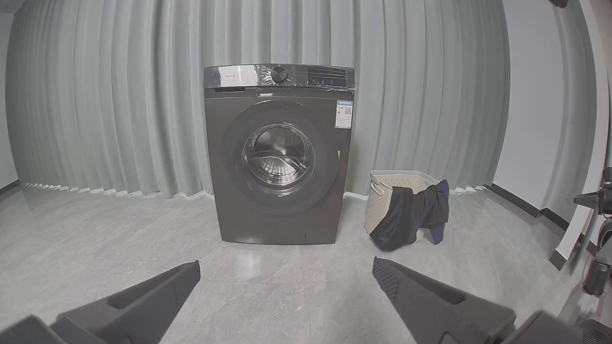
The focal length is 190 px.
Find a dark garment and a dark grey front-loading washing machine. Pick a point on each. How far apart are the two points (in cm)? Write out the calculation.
Dark garment: pixel (411, 211), depth: about 74.1 cm
Dark grey front-loading washing machine: pixel (279, 122), depth: about 70.1 cm
Difference across the image: about 71.8 cm
Depth difference = 74.1 - 70.1 = 4.0 cm
Straight-line distance = sqrt(difference across the image^2 + depth difference^2) = sqrt(71.8^2 + 4.0^2) = 71.9 cm
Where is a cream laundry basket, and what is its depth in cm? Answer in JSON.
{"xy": [418, 179], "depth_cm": 97.0}
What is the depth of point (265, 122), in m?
0.70
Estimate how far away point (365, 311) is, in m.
0.55
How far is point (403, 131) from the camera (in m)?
1.28
